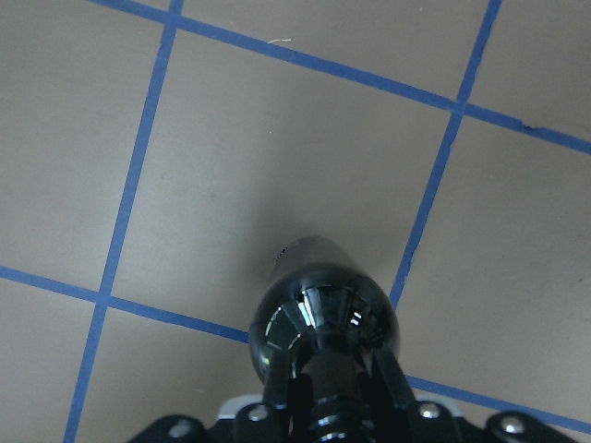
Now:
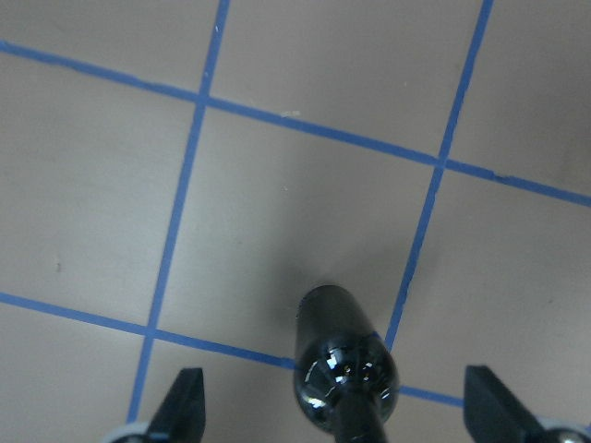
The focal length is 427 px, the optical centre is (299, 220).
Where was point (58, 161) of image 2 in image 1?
out of view
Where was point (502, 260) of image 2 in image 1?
[527, 230]
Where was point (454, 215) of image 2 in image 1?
[472, 172]
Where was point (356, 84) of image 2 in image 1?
[361, 6]
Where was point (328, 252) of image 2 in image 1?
[319, 211]
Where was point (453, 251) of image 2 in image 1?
[469, 216]
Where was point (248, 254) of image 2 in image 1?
[223, 210]
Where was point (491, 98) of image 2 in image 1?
[523, 31]
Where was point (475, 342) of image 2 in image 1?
[489, 326]
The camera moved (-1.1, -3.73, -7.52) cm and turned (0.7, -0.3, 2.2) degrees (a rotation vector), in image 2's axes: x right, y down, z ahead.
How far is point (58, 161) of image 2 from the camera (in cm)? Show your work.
Match in image 1: out of view, so can't triangulate
Depth ≈ 43.4 cm
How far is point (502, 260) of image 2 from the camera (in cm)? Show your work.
Match in image 1: (527, 230)
Lens distortion: small
Corrected for the turn = (527, 230) rotated by (-0.7, 0.3, -2.2) degrees = (530, 226)
Parallax in y = 226 − 260 = -34 px
Pixels from centre = 226 − 220 = 6 px
Depth = (focal length × move down − pixels from centre × move ahead) ÷ parallax = (427 × (-3.73) − 6 × (-7.52)) ÷ (-34) = (-1592.71 − (-45.12)) ÷ (-34) = -1547.59 ÷ (-34) = 45.5 cm
